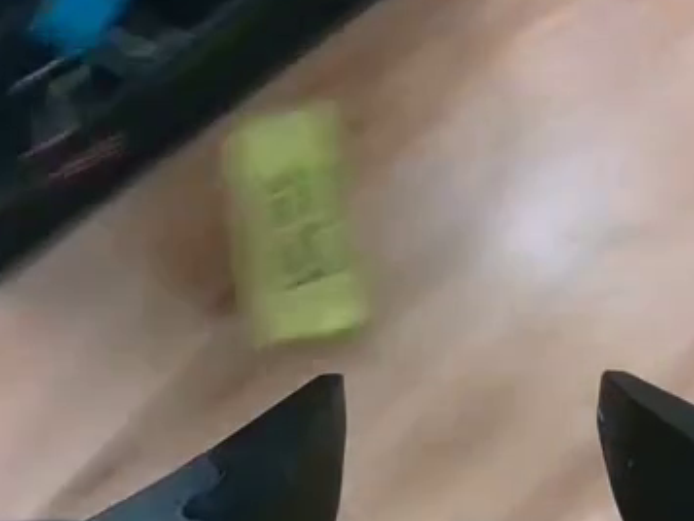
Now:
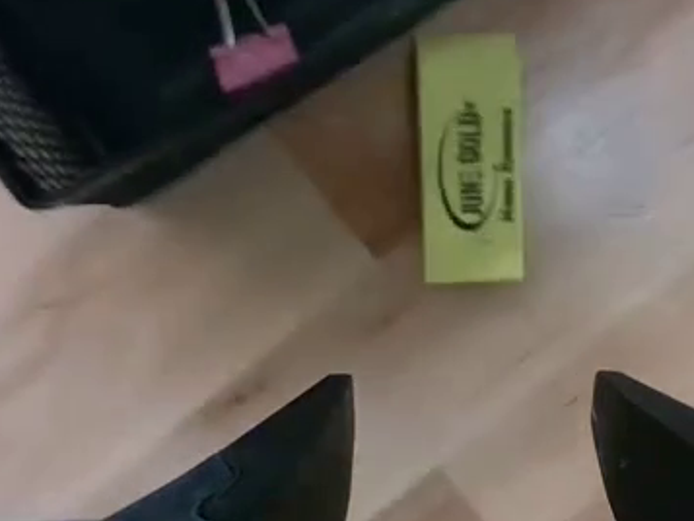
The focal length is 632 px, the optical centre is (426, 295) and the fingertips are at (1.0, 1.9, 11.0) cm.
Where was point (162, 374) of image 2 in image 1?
[24, 455]
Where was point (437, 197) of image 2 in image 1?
[264, 260]
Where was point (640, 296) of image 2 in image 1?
[484, 335]
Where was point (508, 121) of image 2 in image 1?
[321, 182]
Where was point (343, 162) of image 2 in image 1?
[171, 241]
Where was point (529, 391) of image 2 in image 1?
[400, 437]
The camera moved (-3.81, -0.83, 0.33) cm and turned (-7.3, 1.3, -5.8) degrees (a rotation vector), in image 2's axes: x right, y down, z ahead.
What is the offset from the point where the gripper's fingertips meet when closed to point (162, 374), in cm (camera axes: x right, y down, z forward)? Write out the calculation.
Same point in image 1: (24, 455)
Lens distortion: small
Corrected for the turn = (24, 455) rotated by (7.3, -1.3, 5.8) degrees = (2, 332)
Disparity in x = 2 - 162 = -160 px
Pixels from centre = 2 - 426 = -424 px
Depth = (focal length * move right - pixels from centre * move ahead) / disparity = (632 * (-3.81) - (-424) * 0.33) / (-160) = (-2407.92 - (-139.92)) / (-160) = -2268 / (-160) = 14.2 cm
Right of the camera = (x - centre x) * depth / focal length = (162 - 426) * 14.2 / 632 = -5.9 cm
Down from the camera = (y - centre y) * depth / focal length = (374 - 295) * 14.2 / 632 = 1.8 cm
Offset = (right, down, depth) - fingertips = (-5.9, 1.8, 14.2) - (1.0, 1.9, 11.0) = (-6.9, -0.1, 3.2) cm
Between the fingers? no
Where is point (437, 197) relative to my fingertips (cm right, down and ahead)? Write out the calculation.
Same point in image 1: (264, 260)
Lens distortion: small
Corrected for the turn = (264, 260) rotated by (7.3, -1.3, 5.8) degrees = (254, 160)
Disparity in x = 254 - 437 = -183 px
Pixels from centre = 254 - 426 = -172 px
Depth = (focal length * move right - pixels from centre * move ahead) / disparity = (632 * (-3.81) - (-172) * 0.33) / (-183) = (-2407.92 - (-56.76)) / (-183) = -2351.16 / (-183) = 12.8 cm
Right of the camera = (x - centre x) * depth / focal length = (437 - 426) * 12.8 / 632 = 0.2 cm
Down from the camera = (y - centre y) * depth / focal length = (197 - 295) * 12.8 / 632 = -2.0 cm
Offset = (right, down, depth) - fingertips = (0.2, -2.0, 12.8) - (1.0, 1.9, 11.0) = (-0.8, -3.9, 1.8) cm
Between the fingers? no
